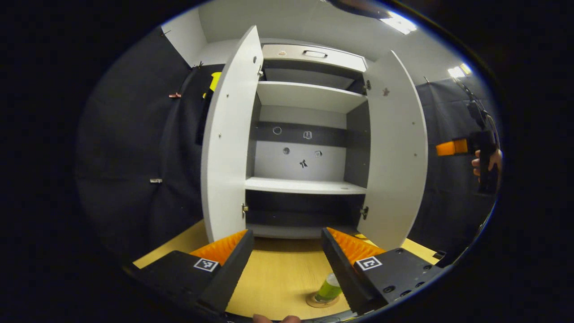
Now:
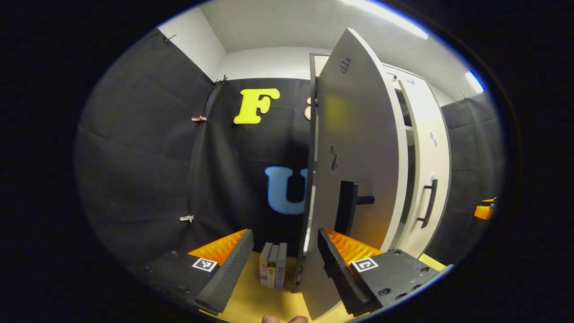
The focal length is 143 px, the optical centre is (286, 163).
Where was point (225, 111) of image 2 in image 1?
[197, 89]
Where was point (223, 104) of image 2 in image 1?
[196, 84]
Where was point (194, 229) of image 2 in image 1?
[162, 191]
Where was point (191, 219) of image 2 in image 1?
[159, 181]
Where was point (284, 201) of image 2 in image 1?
hidden
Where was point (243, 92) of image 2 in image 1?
[213, 74]
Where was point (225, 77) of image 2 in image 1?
[201, 63]
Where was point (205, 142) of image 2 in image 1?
[177, 115]
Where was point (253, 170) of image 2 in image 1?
hidden
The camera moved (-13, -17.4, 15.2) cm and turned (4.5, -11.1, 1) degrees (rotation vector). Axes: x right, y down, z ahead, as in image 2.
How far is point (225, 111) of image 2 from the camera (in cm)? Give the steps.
Match in image 1: (197, 89)
Lens distortion: too large to triangulate
Depth by eye ≈ 85.6 cm
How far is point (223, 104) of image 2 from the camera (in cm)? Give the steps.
Match in image 1: (196, 84)
Lens distortion: too large to triangulate
Depth by eye ≈ 86.3 cm
